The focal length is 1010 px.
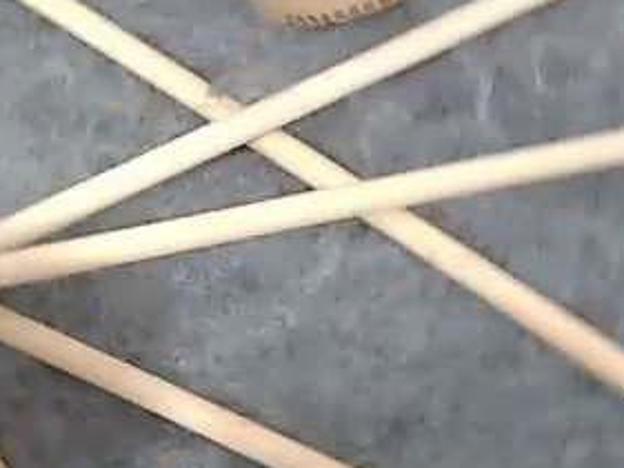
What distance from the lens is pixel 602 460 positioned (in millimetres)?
164

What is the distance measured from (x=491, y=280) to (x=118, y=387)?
0.217 ft

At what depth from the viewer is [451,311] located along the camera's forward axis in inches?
6.83

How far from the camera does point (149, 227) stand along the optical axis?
0.574ft

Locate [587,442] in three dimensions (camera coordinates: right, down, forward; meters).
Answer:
(0.045, 0.034, 0.165)

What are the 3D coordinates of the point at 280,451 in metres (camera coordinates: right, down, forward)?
(-0.005, 0.036, 0.163)

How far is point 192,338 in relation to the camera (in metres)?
0.17

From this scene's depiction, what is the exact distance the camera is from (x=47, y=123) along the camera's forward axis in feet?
0.61

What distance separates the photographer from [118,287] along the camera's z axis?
175mm

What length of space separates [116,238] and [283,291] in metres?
0.03

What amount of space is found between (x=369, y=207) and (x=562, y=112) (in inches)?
1.56

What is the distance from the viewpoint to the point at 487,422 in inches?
6.56

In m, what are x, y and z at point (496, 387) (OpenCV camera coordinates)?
(0.031, 0.026, 0.169)

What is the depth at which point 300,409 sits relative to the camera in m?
0.17

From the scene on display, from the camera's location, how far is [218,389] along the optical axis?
0.17 m

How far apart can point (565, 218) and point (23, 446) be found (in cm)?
10.1

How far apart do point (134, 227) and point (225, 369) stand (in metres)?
0.03
